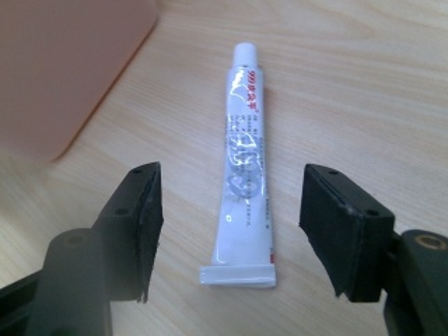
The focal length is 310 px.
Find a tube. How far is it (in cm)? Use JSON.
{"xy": [245, 174], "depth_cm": 15.0}
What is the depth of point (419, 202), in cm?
13.4
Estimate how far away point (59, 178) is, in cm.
20.1
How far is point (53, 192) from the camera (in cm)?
19.8
